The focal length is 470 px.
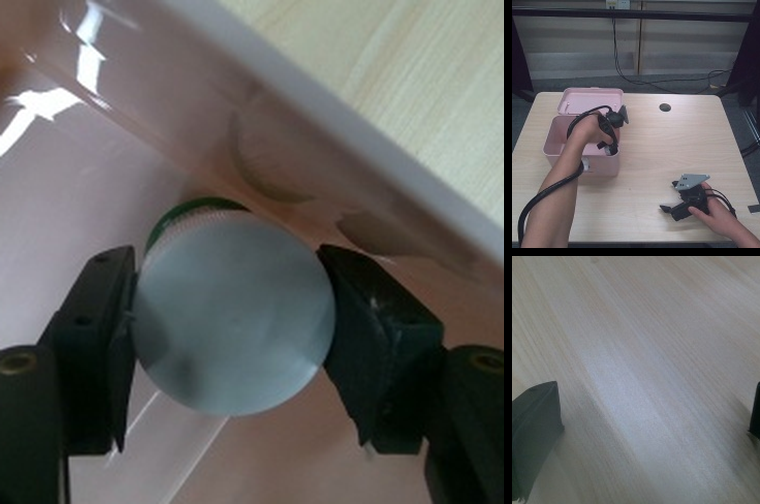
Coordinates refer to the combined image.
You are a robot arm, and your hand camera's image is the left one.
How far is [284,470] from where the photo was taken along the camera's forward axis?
0.203 m

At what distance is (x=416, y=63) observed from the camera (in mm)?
181

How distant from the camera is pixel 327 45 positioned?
6.69 inches

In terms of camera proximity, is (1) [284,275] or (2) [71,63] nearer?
(1) [284,275]

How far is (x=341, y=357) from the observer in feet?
0.303

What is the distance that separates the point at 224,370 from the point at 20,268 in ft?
0.330

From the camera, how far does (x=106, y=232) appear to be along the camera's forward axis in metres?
0.161

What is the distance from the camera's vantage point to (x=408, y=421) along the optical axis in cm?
8.0

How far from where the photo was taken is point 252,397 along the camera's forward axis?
0.093 m

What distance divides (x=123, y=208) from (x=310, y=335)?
0.094 m

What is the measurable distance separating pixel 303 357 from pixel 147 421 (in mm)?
111

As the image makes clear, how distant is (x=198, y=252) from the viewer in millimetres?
88

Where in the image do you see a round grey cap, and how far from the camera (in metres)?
(232,312), 0.090 metres

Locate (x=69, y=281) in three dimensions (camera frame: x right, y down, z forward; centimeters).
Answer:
(-6.6, 1.1, 16.0)

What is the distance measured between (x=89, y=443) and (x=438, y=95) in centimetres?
17.3

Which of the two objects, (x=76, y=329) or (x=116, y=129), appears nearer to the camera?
(x=76, y=329)

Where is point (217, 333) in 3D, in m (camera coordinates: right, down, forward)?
(-0.007, 0.016, 0.090)

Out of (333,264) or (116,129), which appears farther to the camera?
(116,129)
